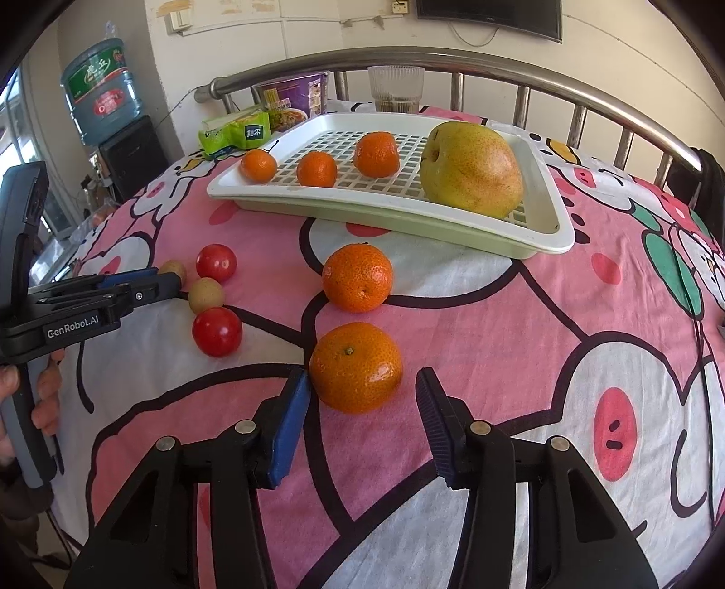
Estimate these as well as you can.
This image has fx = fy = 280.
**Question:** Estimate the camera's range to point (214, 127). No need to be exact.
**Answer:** Somewhere near 338 mm.

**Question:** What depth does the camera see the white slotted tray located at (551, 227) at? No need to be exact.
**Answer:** Somewhere near 162 mm.

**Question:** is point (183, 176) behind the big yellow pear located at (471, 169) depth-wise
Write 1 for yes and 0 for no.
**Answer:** 1

